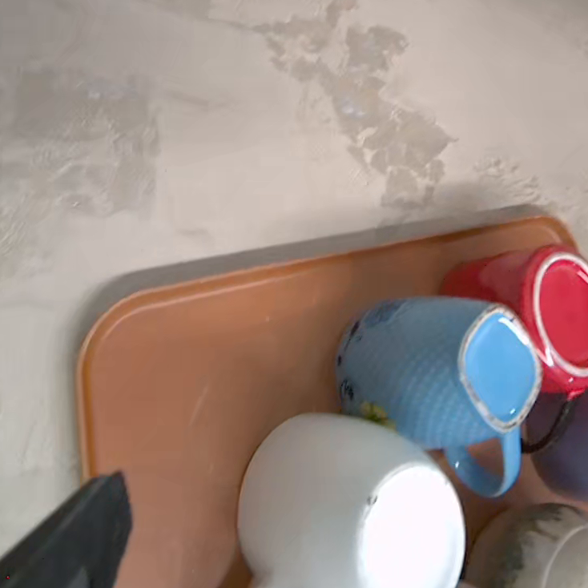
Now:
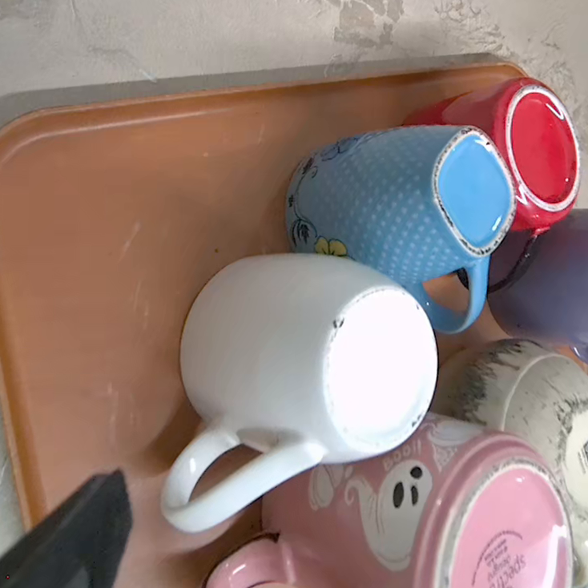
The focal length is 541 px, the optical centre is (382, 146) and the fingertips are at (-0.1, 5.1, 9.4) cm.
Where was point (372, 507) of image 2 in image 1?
out of view
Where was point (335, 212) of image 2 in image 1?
[376, 377]
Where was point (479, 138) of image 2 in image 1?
[503, 316]
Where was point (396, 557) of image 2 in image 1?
out of view
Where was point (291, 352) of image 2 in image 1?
[331, 524]
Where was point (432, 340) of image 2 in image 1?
[461, 516]
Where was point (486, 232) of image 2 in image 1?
[512, 407]
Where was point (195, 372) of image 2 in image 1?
[248, 531]
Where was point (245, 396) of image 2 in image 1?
[290, 560]
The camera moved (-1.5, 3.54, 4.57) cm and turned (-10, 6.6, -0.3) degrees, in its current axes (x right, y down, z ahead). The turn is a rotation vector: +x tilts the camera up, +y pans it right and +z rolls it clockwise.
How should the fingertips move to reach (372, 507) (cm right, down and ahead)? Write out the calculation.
Same point in image 1: out of view, so can't triangulate
Depth ≈ 21.0 cm
Right of the camera ≈ -0.4 cm
Down from the camera ≈ 13.2 cm
From the fingertips = (right, down, depth) - fingertips = (-0.4, 13.2, 21.0) - (-0.1, 5.1, 9.4) = (-0.3, 8.1, 11.6) cm
Between the fingers? no
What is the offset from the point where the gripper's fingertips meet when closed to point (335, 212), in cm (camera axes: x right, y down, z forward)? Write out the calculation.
Same point in image 1: (376, 377)
Lens distortion: small, but non-square pixels can throw off triangulation
Depth ≈ 26.4 cm
Right of the camera ≈ -2.3 cm
Down from the camera ≈ 3.0 cm
From the fingertips = (right, down, depth) - fingertips = (-2.3, 3.0, 26.4) - (-0.1, 5.1, 9.4) = (-2.2, -2.1, 17.0) cm
Between the fingers? no
